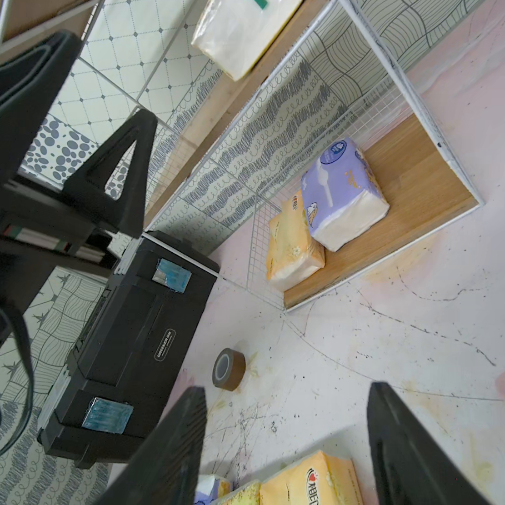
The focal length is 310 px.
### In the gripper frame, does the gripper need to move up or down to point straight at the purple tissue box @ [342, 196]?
Down

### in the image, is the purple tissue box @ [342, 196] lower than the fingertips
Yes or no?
No

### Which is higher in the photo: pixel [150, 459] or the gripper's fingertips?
The gripper's fingertips

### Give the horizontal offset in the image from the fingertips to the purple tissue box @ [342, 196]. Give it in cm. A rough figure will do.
Right by 7 cm

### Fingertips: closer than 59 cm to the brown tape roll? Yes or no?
Yes

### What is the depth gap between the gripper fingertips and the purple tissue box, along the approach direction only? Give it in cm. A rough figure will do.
30 cm

